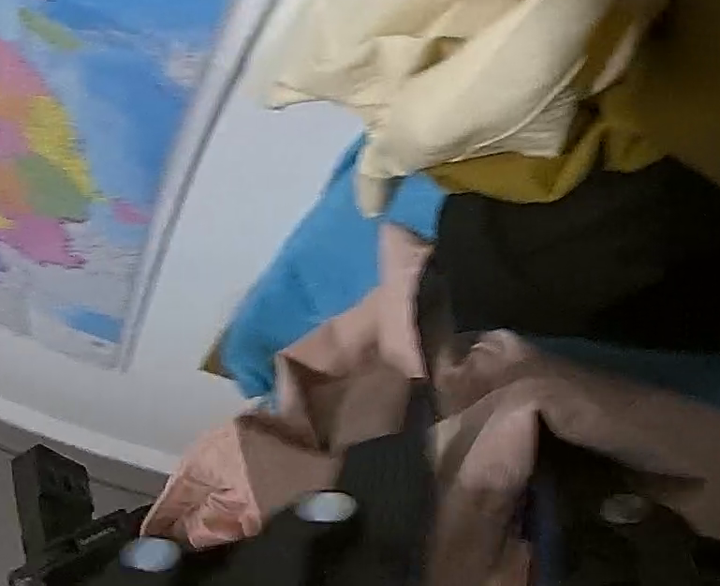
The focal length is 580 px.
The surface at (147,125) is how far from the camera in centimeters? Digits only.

34.6

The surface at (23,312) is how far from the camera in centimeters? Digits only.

71.1

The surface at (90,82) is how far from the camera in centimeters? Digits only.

31.7

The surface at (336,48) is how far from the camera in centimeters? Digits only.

20.2

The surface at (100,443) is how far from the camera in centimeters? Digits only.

136.9

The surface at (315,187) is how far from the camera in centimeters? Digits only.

38.0

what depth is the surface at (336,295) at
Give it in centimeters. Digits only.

43.1

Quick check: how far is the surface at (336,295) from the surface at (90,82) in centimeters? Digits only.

23.1

